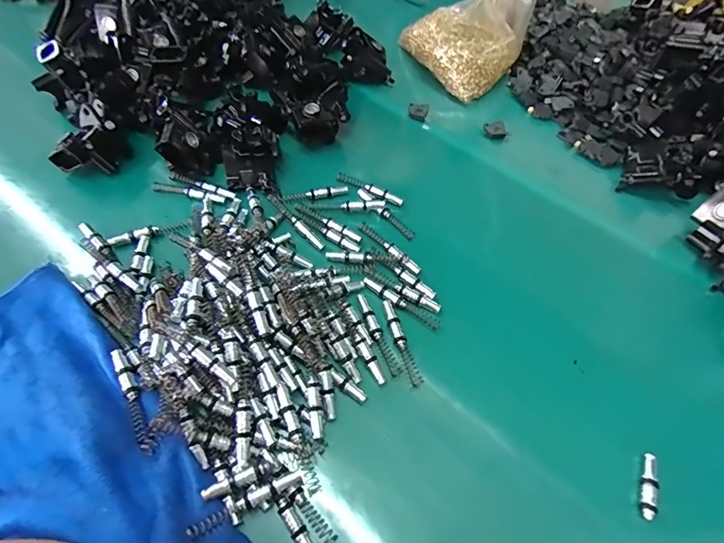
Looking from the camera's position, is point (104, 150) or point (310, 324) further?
point (104, 150)

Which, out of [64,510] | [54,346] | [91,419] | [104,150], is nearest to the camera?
[64,510]

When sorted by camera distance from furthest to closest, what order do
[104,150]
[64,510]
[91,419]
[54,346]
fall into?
[104,150], [54,346], [91,419], [64,510]

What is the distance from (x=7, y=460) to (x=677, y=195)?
746 millimetres

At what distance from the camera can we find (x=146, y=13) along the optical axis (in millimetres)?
609

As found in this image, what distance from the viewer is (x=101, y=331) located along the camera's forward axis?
38.4 centimetres

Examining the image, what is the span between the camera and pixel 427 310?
0.424 metres

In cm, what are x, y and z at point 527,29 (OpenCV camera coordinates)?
(25.4, -37.2, 64.9)

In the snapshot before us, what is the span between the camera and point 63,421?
33.7 centimetres

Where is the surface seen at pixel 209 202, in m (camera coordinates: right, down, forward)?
(-0.173, -0.079, 0.481)

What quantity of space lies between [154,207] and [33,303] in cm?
22.6

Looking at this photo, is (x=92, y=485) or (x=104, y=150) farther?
(x=104, y=150)

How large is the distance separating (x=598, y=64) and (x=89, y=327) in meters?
0.730

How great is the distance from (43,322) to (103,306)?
0.171 ft

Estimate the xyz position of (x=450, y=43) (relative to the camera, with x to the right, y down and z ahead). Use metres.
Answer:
(0.126, -0.325, 0.602)

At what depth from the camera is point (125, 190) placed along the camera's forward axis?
543 millimetres

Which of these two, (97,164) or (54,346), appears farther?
(97,164)

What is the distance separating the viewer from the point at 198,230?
1.504 ft

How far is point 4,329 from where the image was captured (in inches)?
15.04

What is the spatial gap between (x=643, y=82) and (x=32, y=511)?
0.841 meters

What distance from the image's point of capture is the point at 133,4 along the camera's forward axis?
57.9cm

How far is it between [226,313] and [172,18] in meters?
0.453

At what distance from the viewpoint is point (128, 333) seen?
1.265 ft
